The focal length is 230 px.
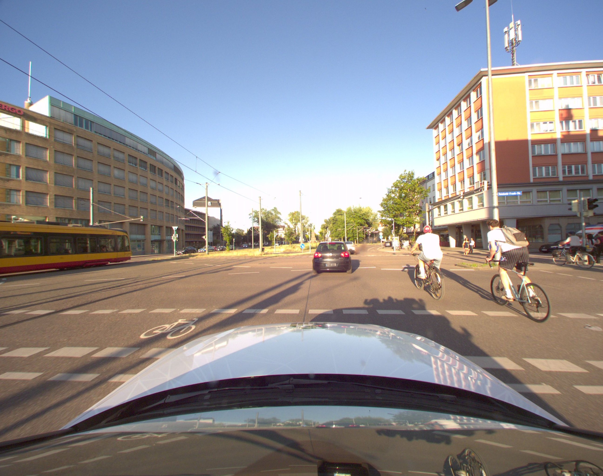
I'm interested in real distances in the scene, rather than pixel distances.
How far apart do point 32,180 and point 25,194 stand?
2.31 meters

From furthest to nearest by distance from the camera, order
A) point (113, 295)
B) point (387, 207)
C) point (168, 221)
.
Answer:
point (168, 221) > point (387, 207) > point (113, 295)

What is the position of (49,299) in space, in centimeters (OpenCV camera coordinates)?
(-747, 182, 658)

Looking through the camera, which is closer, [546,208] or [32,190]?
[546,208]

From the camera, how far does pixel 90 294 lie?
7210 millimetres

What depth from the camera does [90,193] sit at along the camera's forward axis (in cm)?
3979

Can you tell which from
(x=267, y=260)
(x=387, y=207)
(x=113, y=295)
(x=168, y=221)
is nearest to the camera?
(x=113, y=295)

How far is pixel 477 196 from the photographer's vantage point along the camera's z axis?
3059cm

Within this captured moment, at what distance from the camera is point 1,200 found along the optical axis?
3786 cm

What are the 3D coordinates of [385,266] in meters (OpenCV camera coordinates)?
(4.29, 1.58, 12.11)

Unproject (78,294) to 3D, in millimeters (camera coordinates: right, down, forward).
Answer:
(-7385, 1855, 7330)

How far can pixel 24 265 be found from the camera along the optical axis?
1419 centimetres

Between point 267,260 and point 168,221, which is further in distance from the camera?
point 168,221

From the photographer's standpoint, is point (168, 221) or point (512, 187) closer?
point (512, 187)

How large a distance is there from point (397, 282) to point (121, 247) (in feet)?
80.7

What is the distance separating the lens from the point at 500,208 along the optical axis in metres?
28.1

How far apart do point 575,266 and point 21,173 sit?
5895cm

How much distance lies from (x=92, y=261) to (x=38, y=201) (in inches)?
1124

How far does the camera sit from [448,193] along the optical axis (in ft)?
125

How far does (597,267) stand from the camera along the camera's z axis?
997 cm

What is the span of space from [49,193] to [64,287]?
4171cm

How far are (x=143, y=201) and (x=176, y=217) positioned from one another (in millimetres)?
14424

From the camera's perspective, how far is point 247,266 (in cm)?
1438
